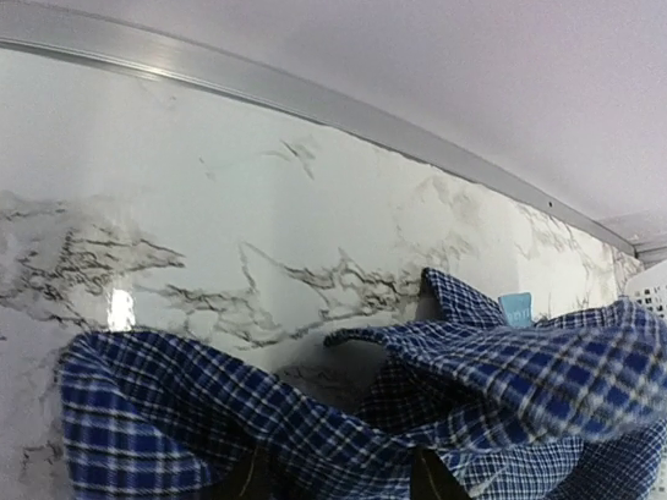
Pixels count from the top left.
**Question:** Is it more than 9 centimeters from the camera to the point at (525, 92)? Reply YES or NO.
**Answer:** YES.

